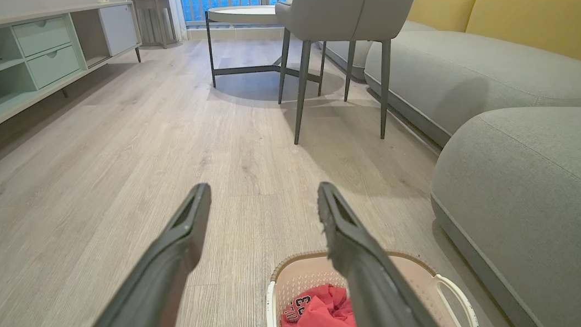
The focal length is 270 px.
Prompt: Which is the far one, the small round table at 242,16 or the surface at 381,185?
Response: the small round table at 242,16

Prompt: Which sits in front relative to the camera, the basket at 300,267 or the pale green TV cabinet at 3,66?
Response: the basket

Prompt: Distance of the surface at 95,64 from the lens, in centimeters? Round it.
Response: 162cm

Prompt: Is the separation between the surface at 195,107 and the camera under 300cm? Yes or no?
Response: yes

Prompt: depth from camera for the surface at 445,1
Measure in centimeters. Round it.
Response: 182cm

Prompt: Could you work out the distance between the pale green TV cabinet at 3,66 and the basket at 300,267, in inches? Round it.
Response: 58in

